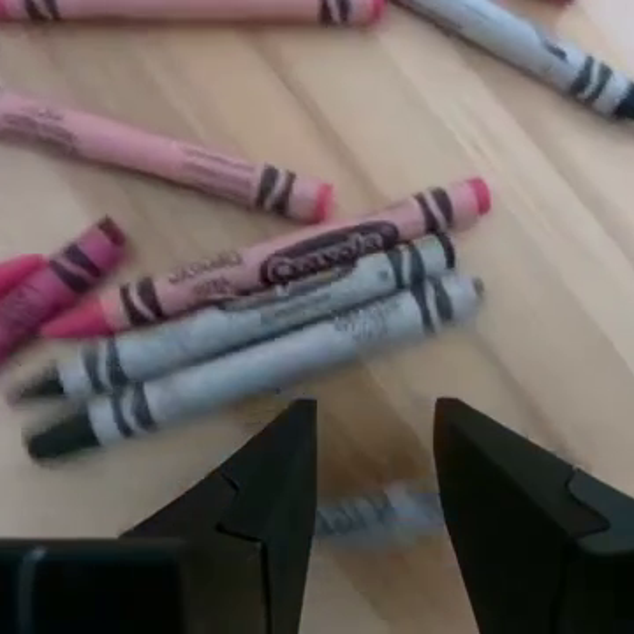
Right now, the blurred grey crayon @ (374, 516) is 1.8 cm from the gripper tips.
